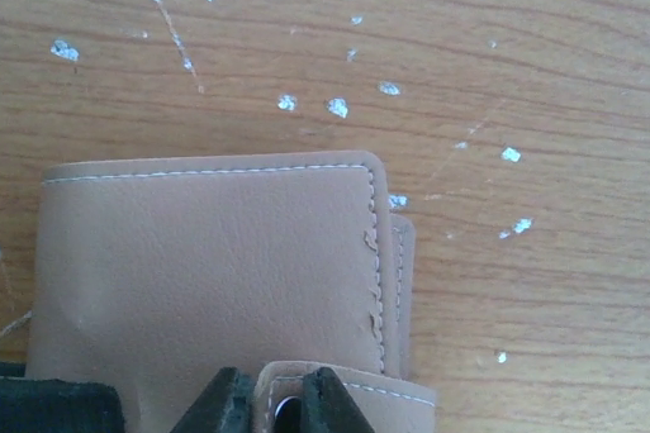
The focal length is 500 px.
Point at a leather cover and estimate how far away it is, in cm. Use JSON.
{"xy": [184, 269], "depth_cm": 9.4}
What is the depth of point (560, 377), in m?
0.121
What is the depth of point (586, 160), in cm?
12.5
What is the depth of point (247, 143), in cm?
11.5
